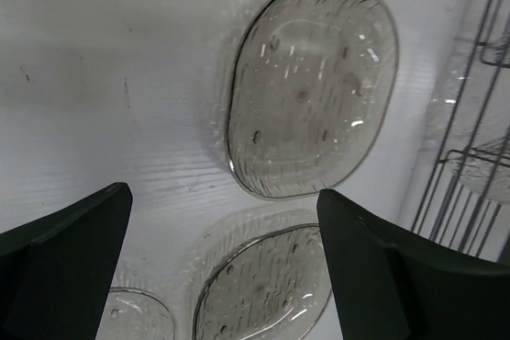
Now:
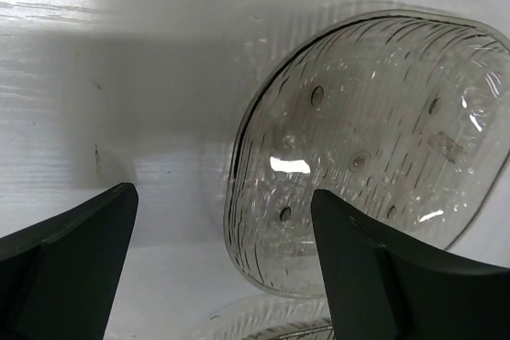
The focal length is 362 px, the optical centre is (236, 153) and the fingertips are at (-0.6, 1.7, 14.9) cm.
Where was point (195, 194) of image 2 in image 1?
[196, 119]
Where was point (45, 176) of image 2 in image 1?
[86, 102]
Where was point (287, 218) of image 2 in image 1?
[258, 140]
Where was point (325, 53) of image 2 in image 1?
[279, 12]
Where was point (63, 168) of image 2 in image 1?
[101, 96]
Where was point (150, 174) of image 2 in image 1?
[164, 103]
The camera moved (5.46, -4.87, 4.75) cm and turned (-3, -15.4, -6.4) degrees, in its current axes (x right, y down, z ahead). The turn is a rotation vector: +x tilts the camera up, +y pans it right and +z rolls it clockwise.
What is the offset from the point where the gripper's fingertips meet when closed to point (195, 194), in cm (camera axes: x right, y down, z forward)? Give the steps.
In image 1: (196, 119)
Lens distortion: small
With the camera's turn undone = (196, 119) rotated by (3, 15.4, 6.4) degrees = (299, 101)
Parallax in x = 299 - 195 = 104 px
Pixels from centre = 299 - 236 = 63 px
Depth = (focal length · move right - pixels from centre · move ahead) / parallax = (362 · 5.46 - 63 · 4.75) / 104 = (1976.52 - 299.25) / 104 = 1677.27 / 104 = 16.1 cm
Right of the camera = (x - centre x) · depth / focal length = (195 - 236) · 16.1 / 362 = -1.8 cm
Down from the camera = (y - centre y) · depth / focal length = (194 - 153) · 16.1 / 362 = 1.8 cm
From the fingertips = (right, down, depth) - fingertips = (-1.8, 1.8, 16.1) - (-0.6, 1.7, 14.9) = (-1.2, 0.1, 1.2) cm
Is that point where the fingertips would close? maybe
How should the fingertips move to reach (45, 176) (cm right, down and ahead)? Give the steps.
In image 1: (86, 102)
Lens distortion: small
With the camera's turn undone = (86, 102) rotated by (3, 15.4, 6.4) degrees = (197, 76)
Parallax in x = 197 - 45 = 152 px
Pixels from centre = 197 - 236 = -39 px
Depth = (focal length · move right - pixels from centre · move ahead) / parallax = (362 · 5.46 - (-39) · 4.75) / 152 = (1976.52 - (-185.25)) / 152 = 2161.77 / 152 = 14.2 cm
Right of the camera = (x - centre x) · depth / focal length = (45 - 236) · 14.2 / 362 = -7.5 cm
Down from the camera = (y - centre y) · depth / focal length = (176 - 153) · 14.2 / 362 = 0.9 cm
From the fingertips = (right, down, depth) - fingertips = (-7.5, 0.9, 14.2) - (-0.6, 1.7, 14.9) = (-6.9, -0.8, -0.7) cm
Is that point where the fingertips would close? no
